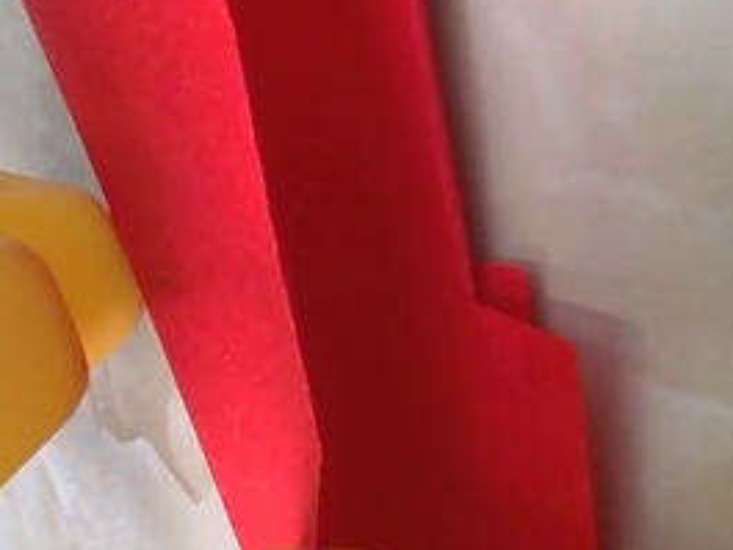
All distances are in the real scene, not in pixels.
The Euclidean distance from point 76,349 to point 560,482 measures 0.05 metres.
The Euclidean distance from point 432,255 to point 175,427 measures 0.07 metres.
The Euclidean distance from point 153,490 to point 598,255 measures 0.10 metres.
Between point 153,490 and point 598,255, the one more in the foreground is point 598,255.
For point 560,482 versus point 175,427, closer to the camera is point 560,482.
